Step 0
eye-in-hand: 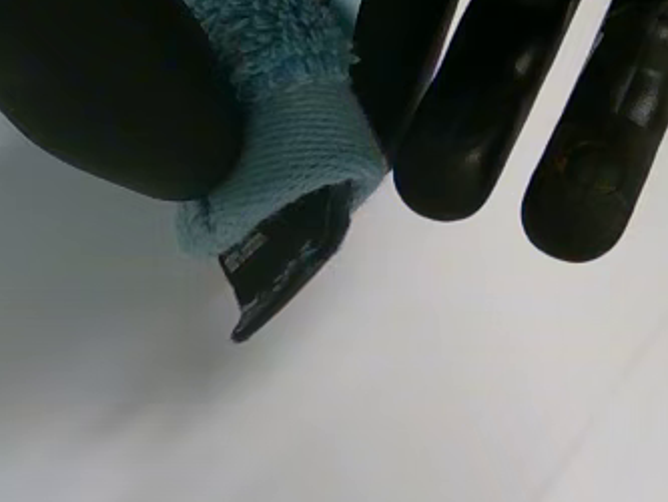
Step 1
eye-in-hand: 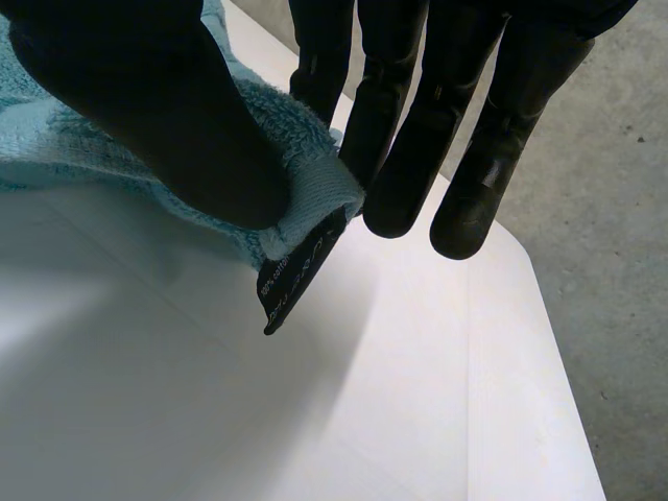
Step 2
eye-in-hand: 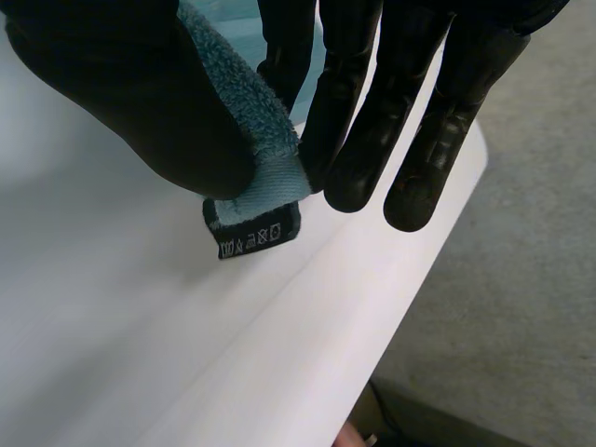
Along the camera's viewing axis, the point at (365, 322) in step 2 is 0.350 m out.
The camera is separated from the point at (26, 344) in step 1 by 0.117 m.
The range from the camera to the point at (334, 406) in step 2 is 0.304 m.
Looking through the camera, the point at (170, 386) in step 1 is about 0.136 m away.
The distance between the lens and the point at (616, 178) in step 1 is 0.584 m.
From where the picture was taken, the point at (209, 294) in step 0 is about 0.272 m away.
